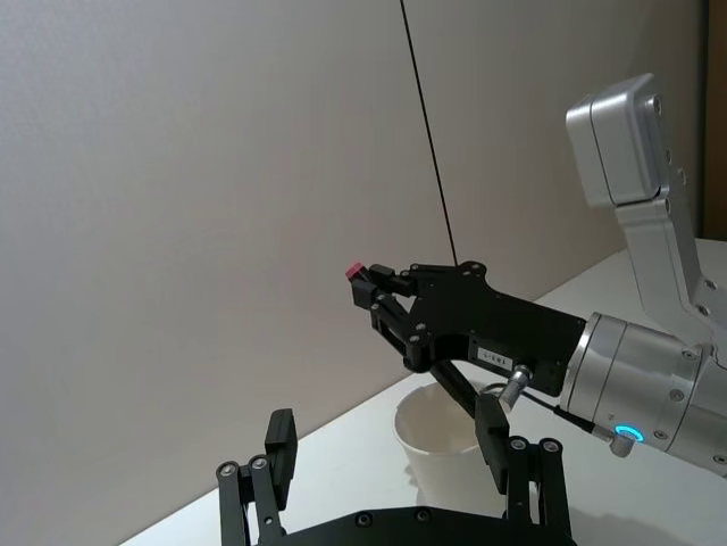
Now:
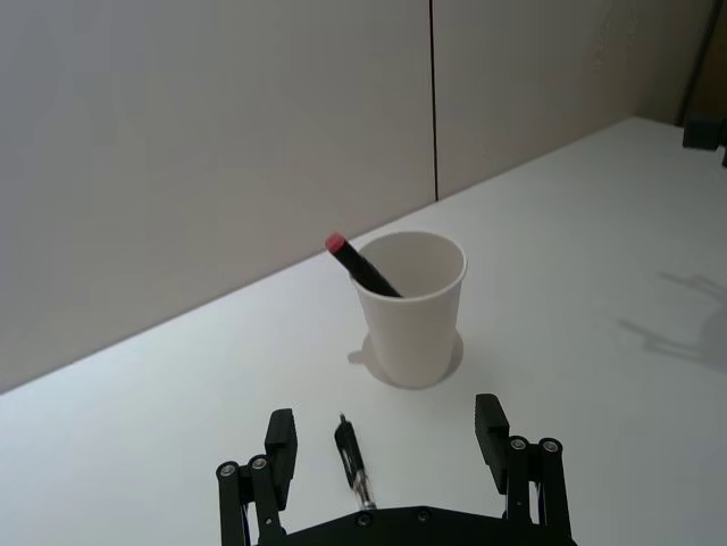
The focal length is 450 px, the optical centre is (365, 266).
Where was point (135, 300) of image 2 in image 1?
[183, 435]
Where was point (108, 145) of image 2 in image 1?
[162, 295]
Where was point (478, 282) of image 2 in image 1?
hidden
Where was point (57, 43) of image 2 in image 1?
[125, 219]
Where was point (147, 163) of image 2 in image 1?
[194, 307]
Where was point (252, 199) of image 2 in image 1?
[288, 329]
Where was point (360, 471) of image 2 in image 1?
out of view
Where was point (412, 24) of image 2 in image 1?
[420, 162]
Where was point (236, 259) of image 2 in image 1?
[276, 387]
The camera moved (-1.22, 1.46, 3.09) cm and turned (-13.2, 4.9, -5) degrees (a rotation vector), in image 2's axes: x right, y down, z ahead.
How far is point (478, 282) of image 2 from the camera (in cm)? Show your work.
Same point in image 1: hidden, so can't triangulate
Depth ≈ 49.8 cm
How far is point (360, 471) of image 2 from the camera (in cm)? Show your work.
Same point in image 1: out of view, so can't triangulate
Depth ≈ 32.7 cm
